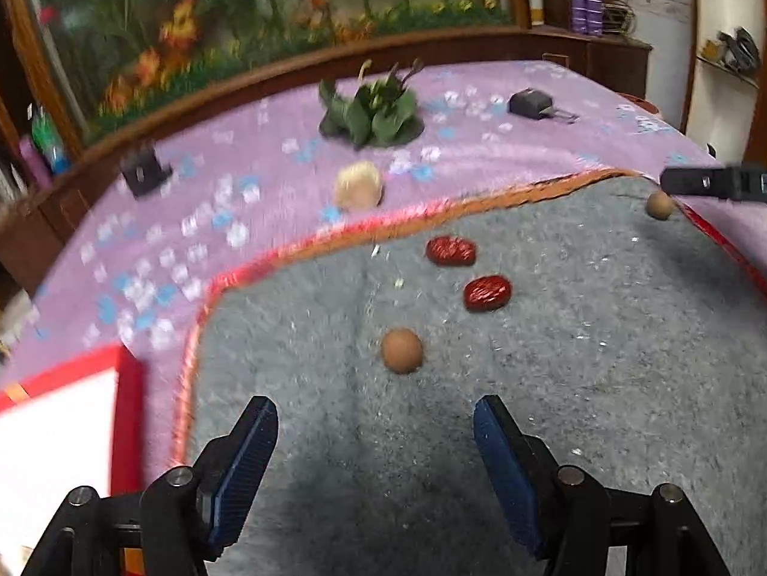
Query: If the length of the round brown fruit at (403, 350) is found by multiplying the length of the small black box at (141, 173) by some factor, would a factor smaller than 1 be wrong?
Result: No
Query: Would a positive result for the width of the round brown fruit at (403, 350) minus the width of the small black box at (141, 173) indicate a calculation mistake?
Result: Yes
